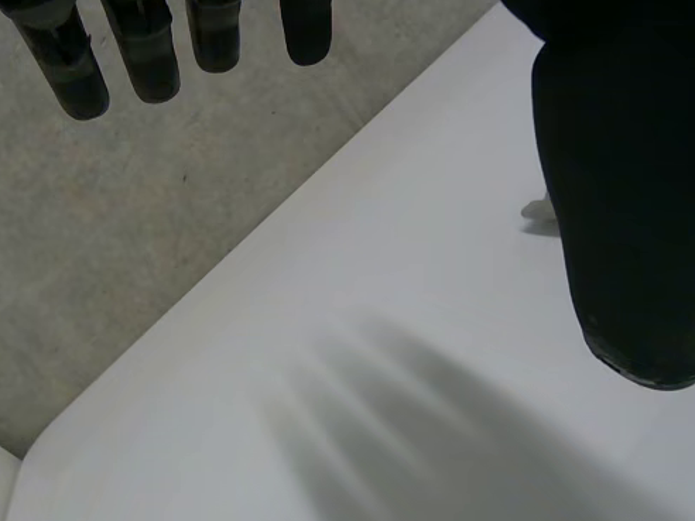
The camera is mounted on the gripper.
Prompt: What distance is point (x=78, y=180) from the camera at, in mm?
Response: Around 589 millimeters.

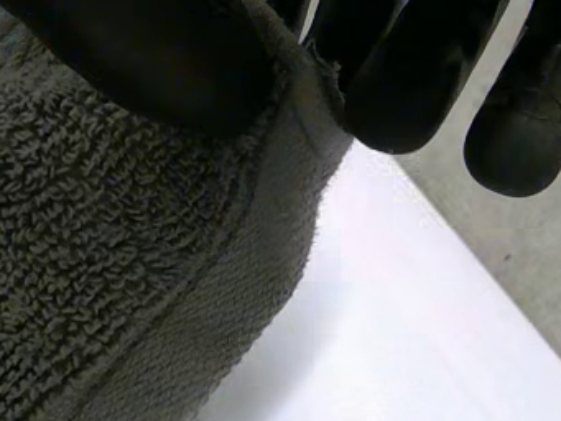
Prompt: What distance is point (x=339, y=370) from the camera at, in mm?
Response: Around 255 millimeters.

